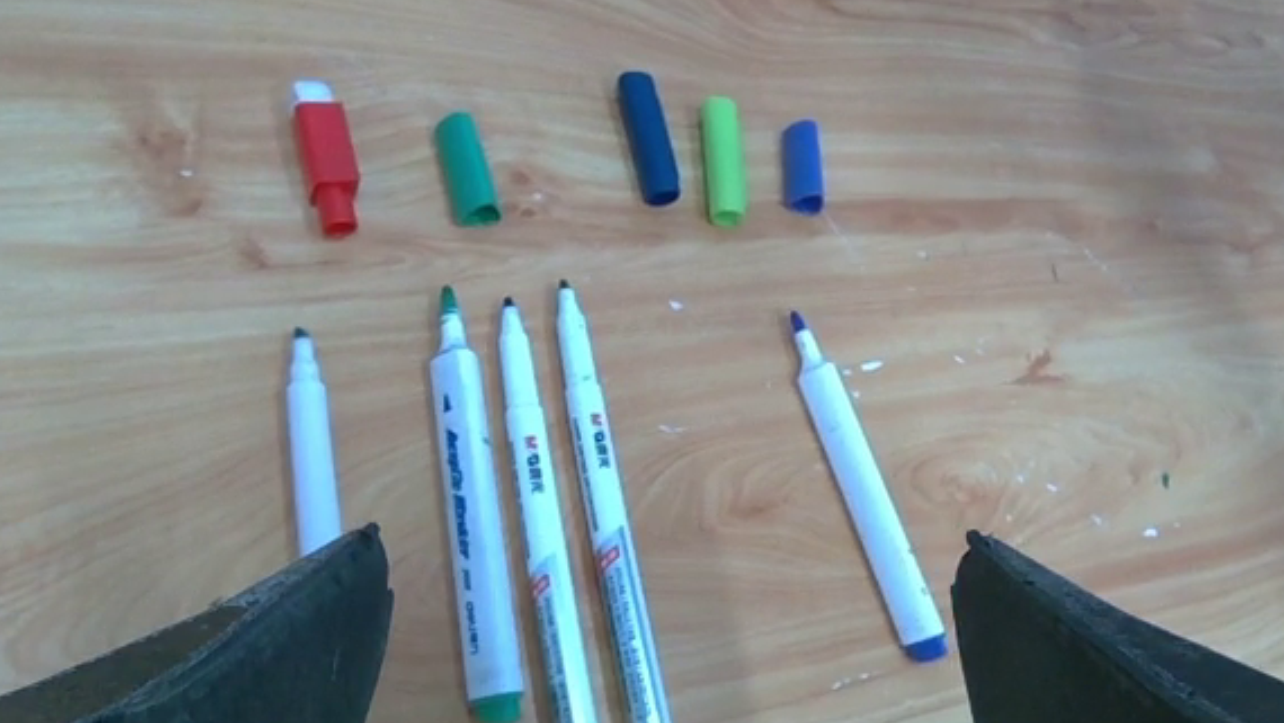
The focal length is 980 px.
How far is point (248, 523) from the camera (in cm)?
22.3
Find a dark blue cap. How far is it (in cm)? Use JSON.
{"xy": [654, 163], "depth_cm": 29.5}
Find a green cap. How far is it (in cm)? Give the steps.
Pixel: (462, 152)
Opposite edges: (450, 115), (480, 226)
Apparent size = sqrt((480 - 450)**2 + (226 - 115)**2) = 115 px
Physical size ~ 3.2 cm
Distance = focal length * physical size / apparent size = 980 * 3.2 / 115 = 27.3 cm
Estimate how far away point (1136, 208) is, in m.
0.409
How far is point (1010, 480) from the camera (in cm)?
32.8
